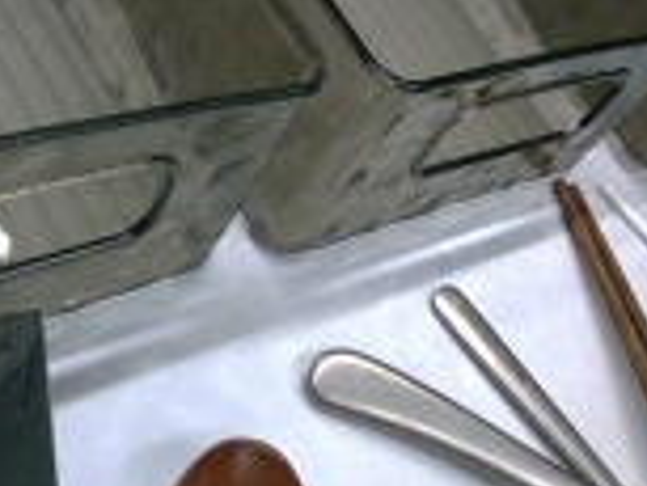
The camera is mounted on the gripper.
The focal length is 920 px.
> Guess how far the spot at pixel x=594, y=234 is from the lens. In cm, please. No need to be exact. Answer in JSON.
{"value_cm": 33}
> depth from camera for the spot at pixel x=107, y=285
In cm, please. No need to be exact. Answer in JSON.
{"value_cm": 23}
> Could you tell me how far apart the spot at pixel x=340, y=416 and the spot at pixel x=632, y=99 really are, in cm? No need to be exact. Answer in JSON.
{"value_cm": 16}
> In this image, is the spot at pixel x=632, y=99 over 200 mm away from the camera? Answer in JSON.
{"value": true}
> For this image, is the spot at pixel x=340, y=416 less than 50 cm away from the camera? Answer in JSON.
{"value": true}
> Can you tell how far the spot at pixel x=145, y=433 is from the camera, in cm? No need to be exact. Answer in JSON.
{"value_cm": 22}
